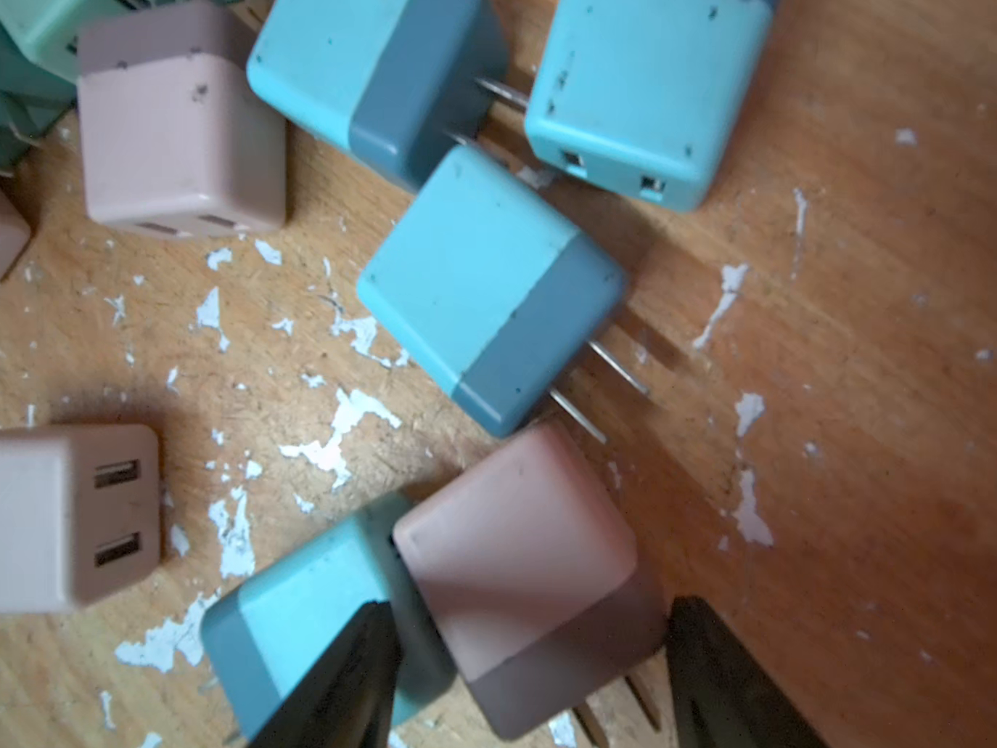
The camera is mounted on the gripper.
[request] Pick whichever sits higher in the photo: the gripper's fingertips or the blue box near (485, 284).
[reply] The blue box near (485, 284).
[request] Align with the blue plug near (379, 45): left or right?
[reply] Left.
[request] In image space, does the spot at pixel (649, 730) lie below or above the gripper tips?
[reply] Below.
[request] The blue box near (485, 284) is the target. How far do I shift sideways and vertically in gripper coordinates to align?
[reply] 1.0 cm left / 5.5 cm up.
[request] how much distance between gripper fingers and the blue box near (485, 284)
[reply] 6.3 cm.
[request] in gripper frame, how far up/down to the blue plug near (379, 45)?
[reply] 9.5 cm up.
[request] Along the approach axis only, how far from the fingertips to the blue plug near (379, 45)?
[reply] 5.5 cm.
